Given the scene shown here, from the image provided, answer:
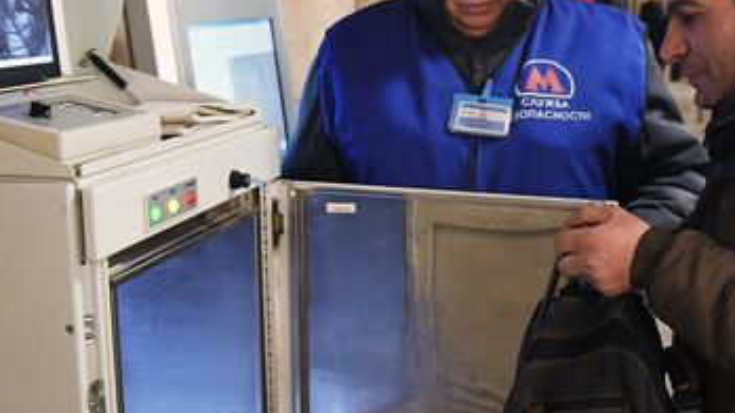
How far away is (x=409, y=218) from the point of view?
6.73 ft

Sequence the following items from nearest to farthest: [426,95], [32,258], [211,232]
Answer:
[32,258], [211,232], [426,95]

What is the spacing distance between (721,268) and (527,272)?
2.10 feet

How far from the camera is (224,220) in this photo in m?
1.90

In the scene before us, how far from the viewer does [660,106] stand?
2.21 metres

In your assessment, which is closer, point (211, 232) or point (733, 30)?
point (733, 30)

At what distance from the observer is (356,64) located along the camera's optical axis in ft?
7.32

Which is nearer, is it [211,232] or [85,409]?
[85,409]

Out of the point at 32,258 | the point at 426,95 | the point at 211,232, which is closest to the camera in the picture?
the point at 32,258

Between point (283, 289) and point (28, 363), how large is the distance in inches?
26.8

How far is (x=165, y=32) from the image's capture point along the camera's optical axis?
8.86ft

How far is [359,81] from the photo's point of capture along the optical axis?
2217mm

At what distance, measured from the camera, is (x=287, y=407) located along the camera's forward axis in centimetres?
218

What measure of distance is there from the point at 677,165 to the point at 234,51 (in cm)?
137

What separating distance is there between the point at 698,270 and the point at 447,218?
67cm

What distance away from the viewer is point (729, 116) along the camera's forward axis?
5.03 feet

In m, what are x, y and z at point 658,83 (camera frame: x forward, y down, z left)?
(2.22, -0.24, -0.57)

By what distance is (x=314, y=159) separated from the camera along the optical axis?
7.48ft

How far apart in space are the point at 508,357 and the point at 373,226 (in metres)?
0.35

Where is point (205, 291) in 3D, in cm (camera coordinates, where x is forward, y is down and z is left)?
(213, 16, 31)

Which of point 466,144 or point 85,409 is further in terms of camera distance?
point 466,144

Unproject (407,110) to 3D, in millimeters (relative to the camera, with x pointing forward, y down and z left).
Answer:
(2178, -183, -77)

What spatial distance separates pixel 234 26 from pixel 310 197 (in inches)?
44.2
